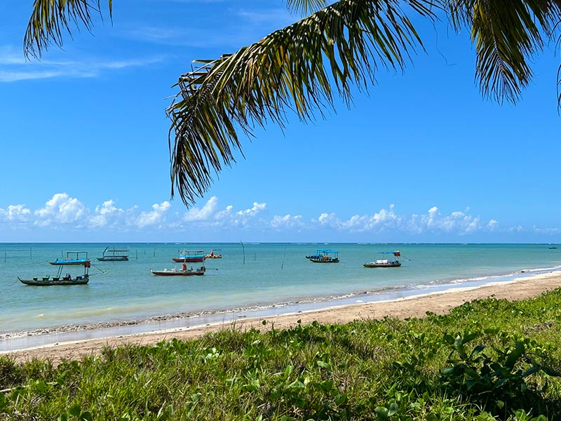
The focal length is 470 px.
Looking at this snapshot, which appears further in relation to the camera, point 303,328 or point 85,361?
point 303,328

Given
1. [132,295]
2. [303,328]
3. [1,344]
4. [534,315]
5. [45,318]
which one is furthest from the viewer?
[132,295]

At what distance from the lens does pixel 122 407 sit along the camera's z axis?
2.83 m

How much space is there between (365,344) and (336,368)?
1060 millimetres

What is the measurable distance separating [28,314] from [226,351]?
1772 cm

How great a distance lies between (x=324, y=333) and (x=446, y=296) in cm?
1613

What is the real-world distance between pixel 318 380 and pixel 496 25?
10.1ft

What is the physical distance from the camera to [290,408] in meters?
2.94

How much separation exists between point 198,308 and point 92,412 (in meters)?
17.6

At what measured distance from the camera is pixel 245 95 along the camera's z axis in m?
3.74

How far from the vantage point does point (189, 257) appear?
220 feet

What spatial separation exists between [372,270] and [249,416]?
43070 mm

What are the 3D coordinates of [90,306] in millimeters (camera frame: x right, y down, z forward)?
(-8507, 4309, 21156)

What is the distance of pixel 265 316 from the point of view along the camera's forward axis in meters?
16.2

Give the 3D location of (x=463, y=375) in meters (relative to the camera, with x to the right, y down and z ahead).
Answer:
(1.26, 1.13, 3.26)

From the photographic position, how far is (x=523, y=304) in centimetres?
933

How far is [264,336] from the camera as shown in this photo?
5.20 metres

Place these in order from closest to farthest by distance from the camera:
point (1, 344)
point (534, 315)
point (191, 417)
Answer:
point (191, 417)
point (534, 315)
point (1, 344)

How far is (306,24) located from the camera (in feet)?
12.1

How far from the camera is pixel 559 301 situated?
30.9 ft

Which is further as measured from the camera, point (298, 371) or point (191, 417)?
point (298, 371)

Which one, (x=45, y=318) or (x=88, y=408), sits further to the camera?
(x=45, y=318)

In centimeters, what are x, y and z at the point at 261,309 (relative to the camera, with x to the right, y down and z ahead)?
(-76, 402, 1930)
